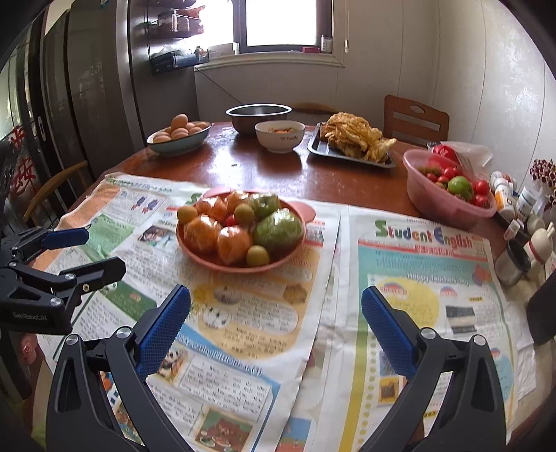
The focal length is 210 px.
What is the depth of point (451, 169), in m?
0.307
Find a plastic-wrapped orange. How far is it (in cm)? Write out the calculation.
Position in the image: (201, 231)
Opposite edges: (196, 253), (205, 214)
Size in pixels = √((205 - 196)² + (253 - 214)²) = 40 px
Actual size ≈ 4.4 cm
Depth = focal length · actual size / size in pixels = 210 · 4.4 / 40 = 23.1 cm
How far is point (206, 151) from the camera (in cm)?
49.4
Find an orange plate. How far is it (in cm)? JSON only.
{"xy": [300, 209], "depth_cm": 26.8}
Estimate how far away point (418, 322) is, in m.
0.171
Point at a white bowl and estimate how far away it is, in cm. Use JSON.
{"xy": [278, 143], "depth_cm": 42.9}
